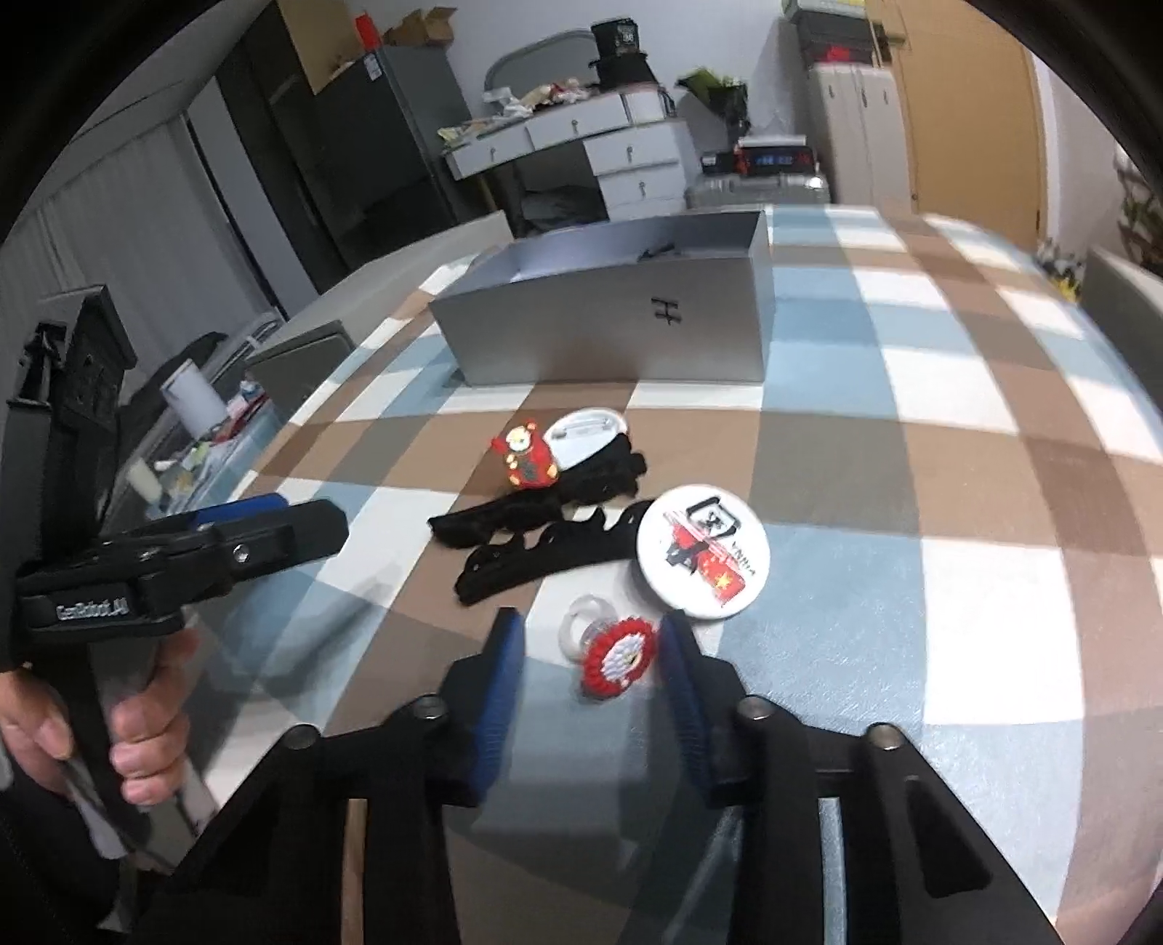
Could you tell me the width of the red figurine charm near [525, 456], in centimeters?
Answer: 1.8 cm.
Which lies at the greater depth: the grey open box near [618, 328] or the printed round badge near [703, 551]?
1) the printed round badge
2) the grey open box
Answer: 2
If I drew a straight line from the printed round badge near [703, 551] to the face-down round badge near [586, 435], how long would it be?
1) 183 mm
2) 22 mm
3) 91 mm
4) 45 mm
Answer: 3
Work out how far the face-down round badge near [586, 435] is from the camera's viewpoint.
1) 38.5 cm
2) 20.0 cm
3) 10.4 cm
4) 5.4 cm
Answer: 2
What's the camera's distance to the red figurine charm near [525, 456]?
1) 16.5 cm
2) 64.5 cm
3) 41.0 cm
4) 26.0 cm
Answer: 1
